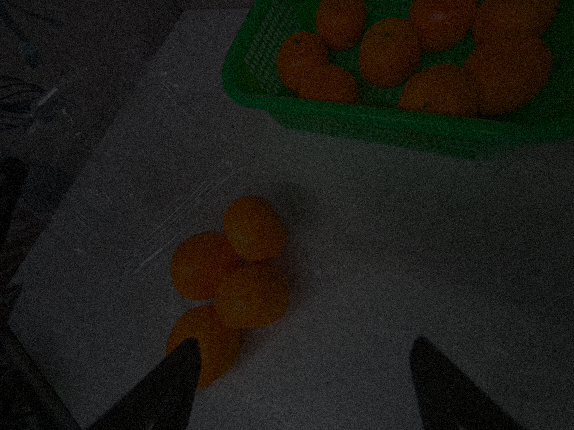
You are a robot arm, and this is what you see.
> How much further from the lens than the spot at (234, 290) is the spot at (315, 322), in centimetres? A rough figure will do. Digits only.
4
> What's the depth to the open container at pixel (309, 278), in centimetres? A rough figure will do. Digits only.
29
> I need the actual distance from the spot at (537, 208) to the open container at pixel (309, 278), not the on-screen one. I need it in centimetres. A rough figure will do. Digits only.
24
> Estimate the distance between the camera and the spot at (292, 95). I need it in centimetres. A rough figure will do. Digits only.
38
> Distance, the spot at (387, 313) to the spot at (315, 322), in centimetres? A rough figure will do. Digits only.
8
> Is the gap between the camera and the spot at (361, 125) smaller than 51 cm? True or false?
True
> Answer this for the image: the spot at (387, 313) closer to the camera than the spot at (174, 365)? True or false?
False
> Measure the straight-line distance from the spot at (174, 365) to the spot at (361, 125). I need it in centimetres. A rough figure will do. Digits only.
26
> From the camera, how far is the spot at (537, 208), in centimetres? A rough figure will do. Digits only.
22
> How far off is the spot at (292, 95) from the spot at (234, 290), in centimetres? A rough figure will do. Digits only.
29
